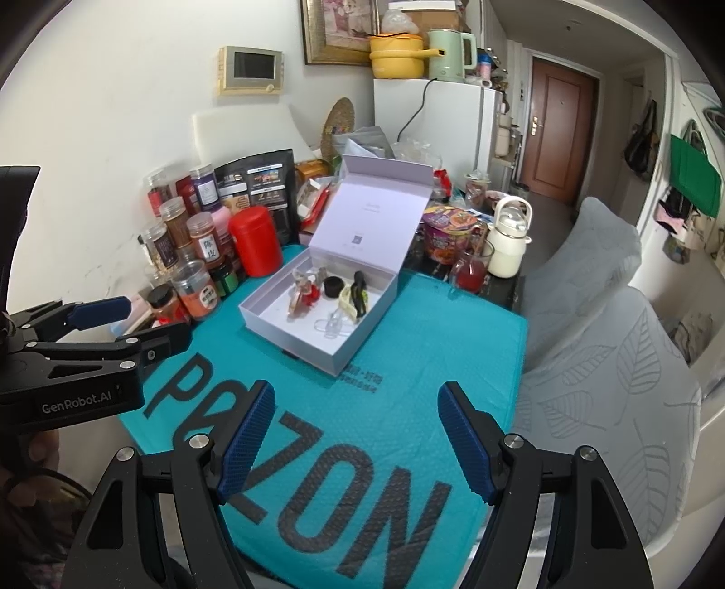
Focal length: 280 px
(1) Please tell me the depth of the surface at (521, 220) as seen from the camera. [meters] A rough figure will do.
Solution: Roughly 0.53 meters from the viewpoint.
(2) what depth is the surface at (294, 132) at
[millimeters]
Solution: Looks like 741 millimeters.
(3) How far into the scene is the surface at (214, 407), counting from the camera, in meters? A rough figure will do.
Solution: About 0.41 meters.
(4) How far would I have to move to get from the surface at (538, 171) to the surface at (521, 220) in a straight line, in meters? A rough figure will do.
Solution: approx 3.57 meters
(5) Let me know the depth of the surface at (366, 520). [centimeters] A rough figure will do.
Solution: I'd say 28 centimeters.
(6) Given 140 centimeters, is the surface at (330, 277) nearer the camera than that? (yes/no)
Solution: yes
